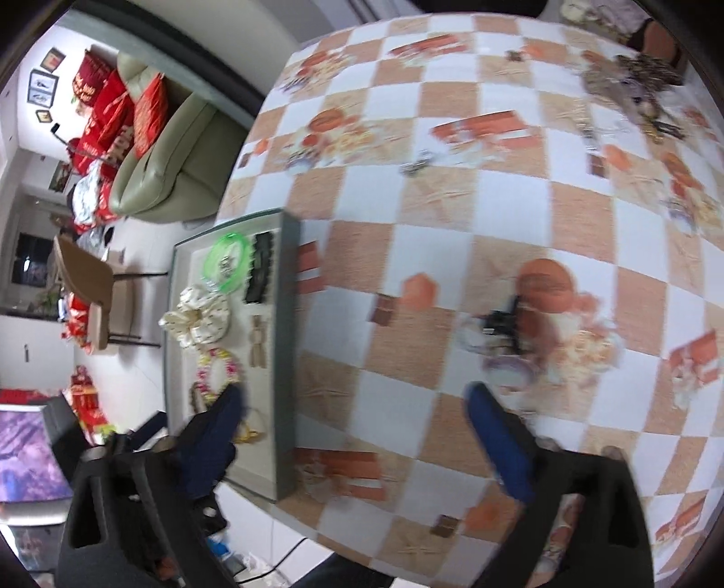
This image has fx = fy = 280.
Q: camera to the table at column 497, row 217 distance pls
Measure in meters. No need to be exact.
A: It's 0.20 meters away.
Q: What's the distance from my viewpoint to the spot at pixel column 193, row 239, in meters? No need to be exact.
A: The spot at pixel column 193, row 239 sits about 0.32 meters away.
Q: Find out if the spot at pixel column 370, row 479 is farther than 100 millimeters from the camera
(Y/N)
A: Y.
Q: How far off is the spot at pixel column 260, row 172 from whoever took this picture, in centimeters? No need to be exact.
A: 32 centimeters, roughly.
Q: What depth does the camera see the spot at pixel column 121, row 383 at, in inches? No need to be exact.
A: Depth: 68 inches.
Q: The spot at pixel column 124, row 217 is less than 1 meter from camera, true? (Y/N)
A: N.
